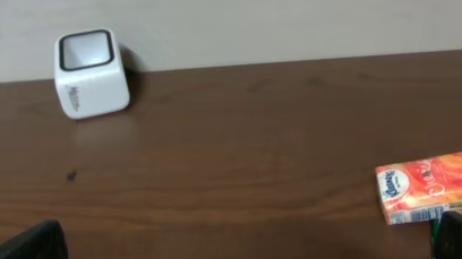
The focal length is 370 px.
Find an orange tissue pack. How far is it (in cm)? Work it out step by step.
Pixel: (429, 186)
Edge pixels: (425, 158), (436, 217)
Apparent size = sqrt((436 - 425)**2 + (217 - 158)**2) = 60 px
Real size ~ 5.0 cm
Depth = focal length * real size / apparent size = 370 * 5.0 / 60 = 30.8 cm
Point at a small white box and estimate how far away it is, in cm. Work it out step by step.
Pixel: (92, 88)
Edge pixels: (55, 80), (123, 66)
Apparent size = sqrt((123 - 55)**2 + (80 - 66)**2) = 69 px
Real size ~ 8.7 cm
Depth = focal length * real size / apparent size = 370 * 8.7 / 69 = 46.7 cm
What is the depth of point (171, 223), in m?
0.328
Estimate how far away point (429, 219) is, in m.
0.307
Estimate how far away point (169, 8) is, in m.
0.572
